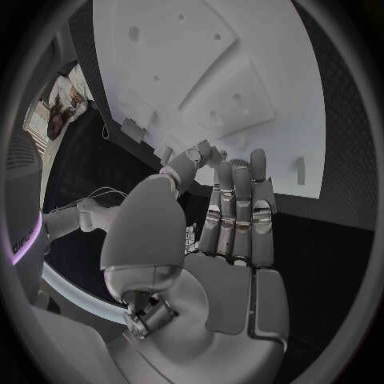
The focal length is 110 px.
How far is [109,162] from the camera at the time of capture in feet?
3.164

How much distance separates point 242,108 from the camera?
92mm

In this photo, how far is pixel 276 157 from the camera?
126 millimetres

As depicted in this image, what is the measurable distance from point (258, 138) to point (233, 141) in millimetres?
41

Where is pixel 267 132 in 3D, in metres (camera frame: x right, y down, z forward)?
(0.090, -0.058, 0.105)

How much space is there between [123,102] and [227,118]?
6.57 inches

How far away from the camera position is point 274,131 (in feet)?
0.323

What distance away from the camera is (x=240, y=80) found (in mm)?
69

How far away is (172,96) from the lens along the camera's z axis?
117 mm

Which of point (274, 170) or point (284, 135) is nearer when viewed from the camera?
point (284, 135)

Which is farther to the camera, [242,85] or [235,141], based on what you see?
[235,141]

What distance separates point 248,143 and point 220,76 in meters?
0.085

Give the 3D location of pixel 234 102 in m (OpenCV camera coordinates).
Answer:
(0.041, -0.073, 0.091)

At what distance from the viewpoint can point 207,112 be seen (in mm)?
119

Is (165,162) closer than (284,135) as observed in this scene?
No

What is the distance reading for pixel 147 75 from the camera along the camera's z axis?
0.098m

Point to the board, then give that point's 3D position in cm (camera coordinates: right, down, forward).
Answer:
(264, 129), at (8.5, -6.0, 10.4)
